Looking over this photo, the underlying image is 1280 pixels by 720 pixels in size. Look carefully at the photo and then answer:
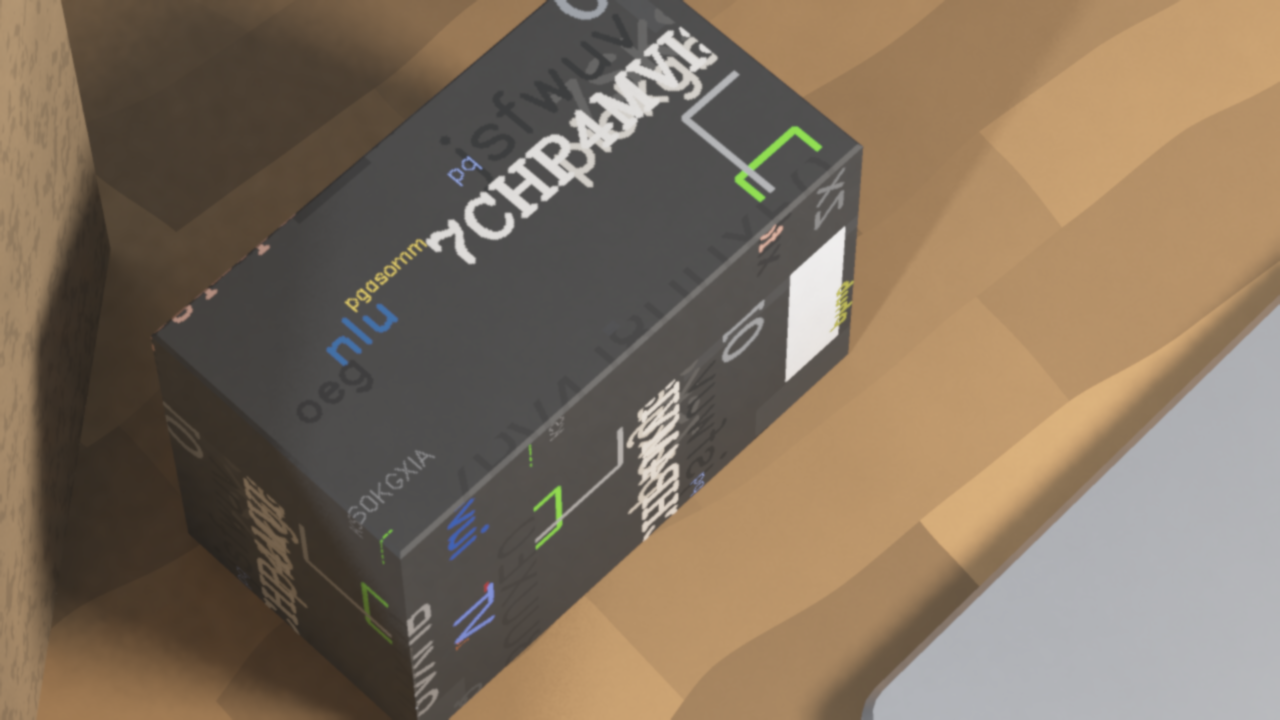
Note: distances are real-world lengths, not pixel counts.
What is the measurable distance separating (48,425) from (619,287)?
0.387 ft

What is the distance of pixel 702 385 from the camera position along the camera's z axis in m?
0.880

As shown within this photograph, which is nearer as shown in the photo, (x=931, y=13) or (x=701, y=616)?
(x=701, y=616)

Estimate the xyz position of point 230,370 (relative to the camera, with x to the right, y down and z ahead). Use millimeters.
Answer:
(-74, 2, 839)

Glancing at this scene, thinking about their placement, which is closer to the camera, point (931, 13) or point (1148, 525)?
point (1148, 525)

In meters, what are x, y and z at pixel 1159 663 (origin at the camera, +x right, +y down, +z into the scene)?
(0.099, 0.058, 0.885)

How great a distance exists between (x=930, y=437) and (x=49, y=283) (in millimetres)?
178

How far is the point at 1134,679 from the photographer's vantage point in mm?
884

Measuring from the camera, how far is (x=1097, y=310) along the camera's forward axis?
3.075ft

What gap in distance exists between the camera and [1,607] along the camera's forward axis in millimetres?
847

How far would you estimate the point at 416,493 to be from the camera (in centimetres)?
82.7

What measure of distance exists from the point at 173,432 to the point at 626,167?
0.099 m

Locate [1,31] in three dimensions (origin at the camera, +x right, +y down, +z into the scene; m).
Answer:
(-0.111, -0.057, 0.809)

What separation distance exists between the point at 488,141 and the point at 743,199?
0.049 m

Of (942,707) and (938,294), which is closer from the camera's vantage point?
(942,707)

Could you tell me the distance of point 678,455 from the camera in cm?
89.5

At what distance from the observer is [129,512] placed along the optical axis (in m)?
0.916

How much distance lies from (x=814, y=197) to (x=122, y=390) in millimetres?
156

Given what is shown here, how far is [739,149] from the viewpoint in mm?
862

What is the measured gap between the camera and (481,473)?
0.829m

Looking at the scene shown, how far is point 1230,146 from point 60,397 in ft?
0.807
